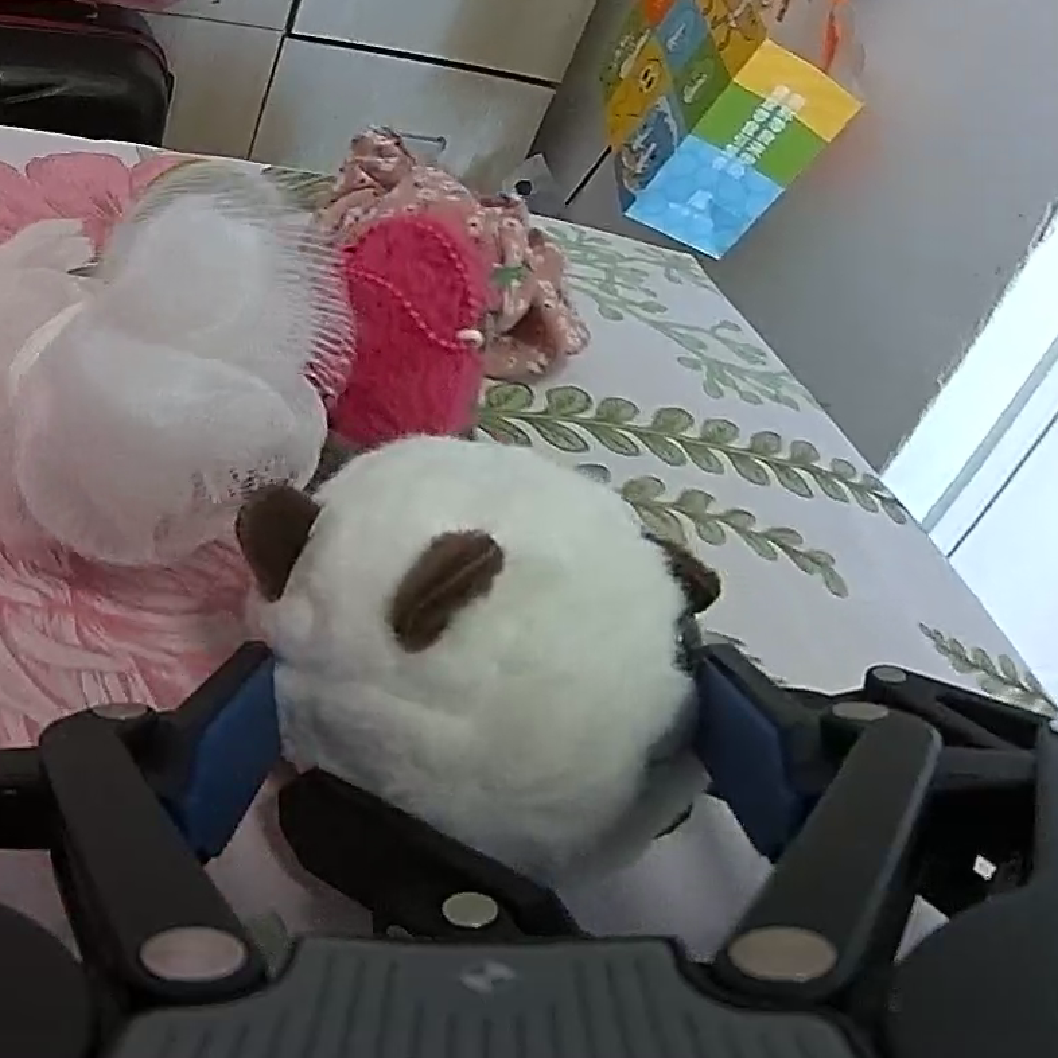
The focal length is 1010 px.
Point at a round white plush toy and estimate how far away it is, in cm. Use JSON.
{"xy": [473, 617], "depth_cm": 13.1}
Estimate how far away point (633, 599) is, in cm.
13.9
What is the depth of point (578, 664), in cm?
13.1
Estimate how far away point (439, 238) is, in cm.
25.6
